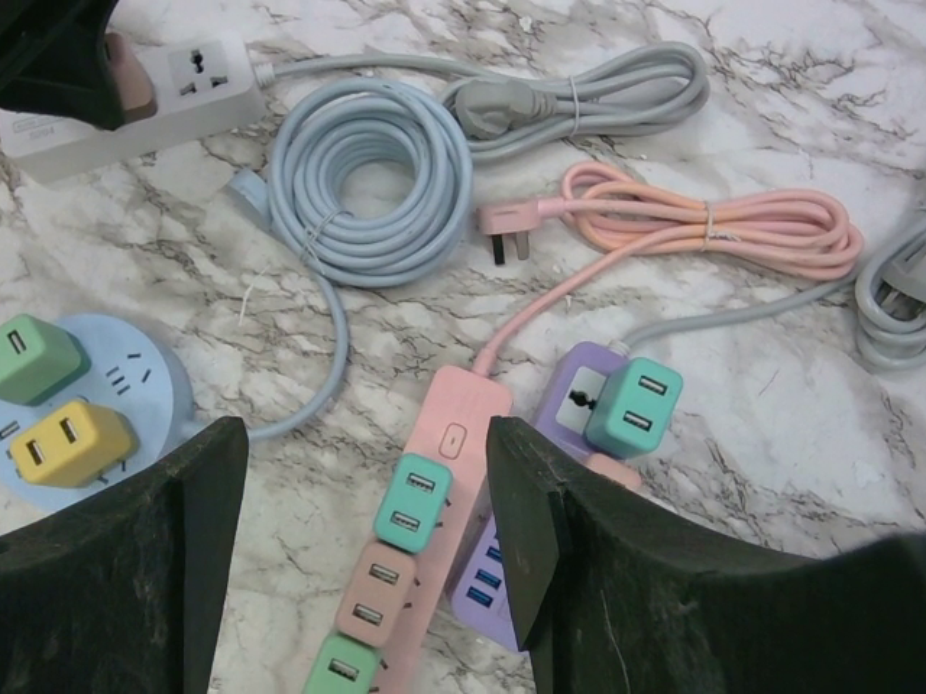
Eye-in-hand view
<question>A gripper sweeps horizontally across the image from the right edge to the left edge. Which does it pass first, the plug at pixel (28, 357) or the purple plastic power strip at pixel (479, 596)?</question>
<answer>the purple plastic power strip</answer>
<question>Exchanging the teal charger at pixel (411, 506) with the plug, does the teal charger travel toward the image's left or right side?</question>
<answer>left</answer>
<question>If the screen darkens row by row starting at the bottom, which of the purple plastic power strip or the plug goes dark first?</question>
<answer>the purple plastic power strip</answer>
